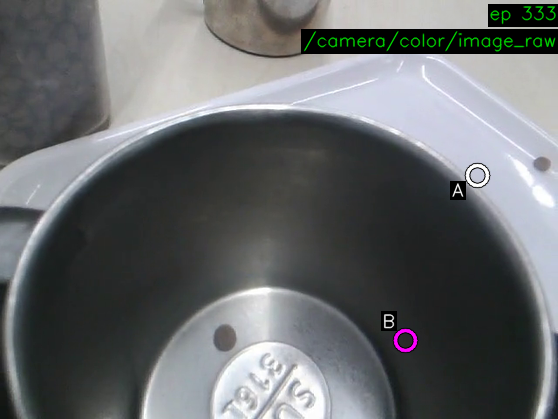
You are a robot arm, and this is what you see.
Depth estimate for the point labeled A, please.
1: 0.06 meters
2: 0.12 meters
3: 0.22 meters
3
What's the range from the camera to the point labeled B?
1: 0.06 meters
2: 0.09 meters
2
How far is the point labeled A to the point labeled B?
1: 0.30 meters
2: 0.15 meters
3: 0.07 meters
2
